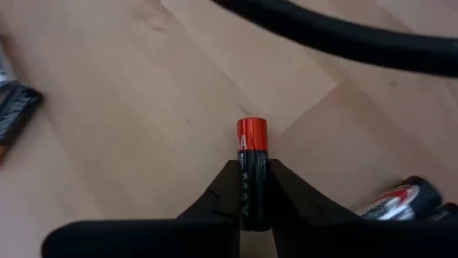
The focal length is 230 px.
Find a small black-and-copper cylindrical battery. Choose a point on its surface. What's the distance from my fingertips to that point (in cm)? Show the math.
Where the fingertips would meet: pixel (252, 171), depth: about 11.0 cm
Small black-and-copper cylindrical battery: pixel (252, 126), depth: about 9.6 cm
Ahead = object depth - fingertip depth = 9.6 - 11.0 = -1.4 cm
Right of the fingertips: about -0.1 cm
Down from the fingertips: about -2.1 cm
Total distance = sqrt(ahead^2 + right^2 + down^2) = sqrt((-1.4)^2 + (-0.1)^2 + (-2.1)^2) = 2.5 cm
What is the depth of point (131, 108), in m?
0.120
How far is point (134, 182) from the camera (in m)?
0.111
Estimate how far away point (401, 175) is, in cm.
10.0
